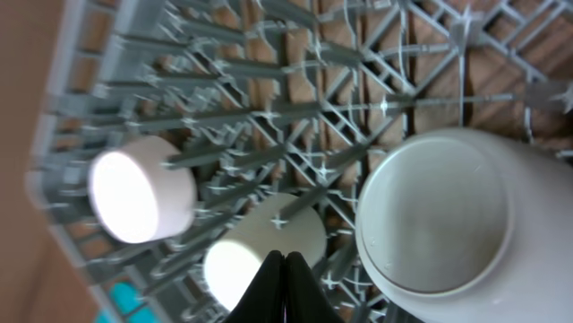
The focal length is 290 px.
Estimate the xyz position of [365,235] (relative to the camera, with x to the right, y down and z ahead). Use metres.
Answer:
(0.049, 0.045, 0.175)

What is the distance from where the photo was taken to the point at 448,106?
0.701 feet

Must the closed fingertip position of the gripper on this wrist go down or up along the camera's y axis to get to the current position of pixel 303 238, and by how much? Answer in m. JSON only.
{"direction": "down", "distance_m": 0.026}

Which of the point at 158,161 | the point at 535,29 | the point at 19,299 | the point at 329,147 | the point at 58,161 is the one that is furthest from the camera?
the point at 19,299

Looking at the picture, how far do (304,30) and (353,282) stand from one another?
0.227m

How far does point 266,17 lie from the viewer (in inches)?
10.02

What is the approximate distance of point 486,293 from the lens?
0.139 m

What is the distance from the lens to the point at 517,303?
0.136 meters

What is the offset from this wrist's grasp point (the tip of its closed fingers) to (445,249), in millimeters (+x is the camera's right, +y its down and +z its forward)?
(83, 11, 53)

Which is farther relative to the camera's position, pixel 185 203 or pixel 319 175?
pixel 185 203

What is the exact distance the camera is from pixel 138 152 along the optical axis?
28.5cm

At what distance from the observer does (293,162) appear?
0.278 meters

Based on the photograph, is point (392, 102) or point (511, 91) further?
point (511, 91)

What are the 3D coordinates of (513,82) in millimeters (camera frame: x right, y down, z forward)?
(155, -52, 194)

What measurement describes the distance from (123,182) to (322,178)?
0.195 meters

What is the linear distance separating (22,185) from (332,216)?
50.1 cm

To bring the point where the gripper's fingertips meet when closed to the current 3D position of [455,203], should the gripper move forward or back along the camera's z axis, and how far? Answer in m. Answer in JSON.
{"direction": "forward", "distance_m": 0.048}

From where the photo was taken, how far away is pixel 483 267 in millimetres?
137

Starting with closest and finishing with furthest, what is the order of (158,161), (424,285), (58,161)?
1. (424,285)
2. (158,161)
3. (58,161)

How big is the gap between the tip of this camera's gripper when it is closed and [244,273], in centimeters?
10.9

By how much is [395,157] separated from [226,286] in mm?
143

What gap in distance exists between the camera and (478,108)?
0.205m

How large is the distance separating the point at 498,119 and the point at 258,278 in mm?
209

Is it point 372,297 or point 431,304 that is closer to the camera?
point 431,304

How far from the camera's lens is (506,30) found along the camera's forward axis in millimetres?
189

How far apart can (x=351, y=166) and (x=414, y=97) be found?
2.97 inches

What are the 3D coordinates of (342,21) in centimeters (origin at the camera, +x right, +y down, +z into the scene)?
(4.8, -11.4, 23.7)
